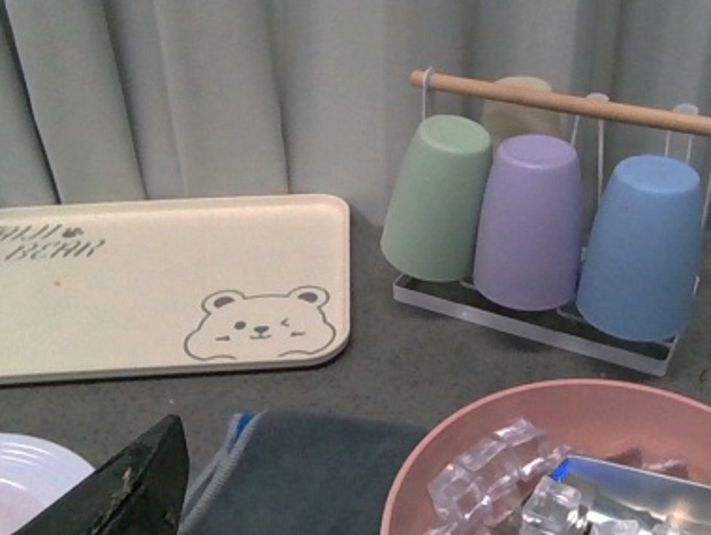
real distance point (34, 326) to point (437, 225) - 0.340 meters
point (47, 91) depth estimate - 0.699 meters
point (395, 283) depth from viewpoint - 0.633 meters
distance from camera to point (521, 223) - 0.499 meters
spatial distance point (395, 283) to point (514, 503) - 0.293 meters
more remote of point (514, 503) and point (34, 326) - Point (34, 326)
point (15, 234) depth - 0.762 meters
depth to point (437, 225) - 0.544 meters
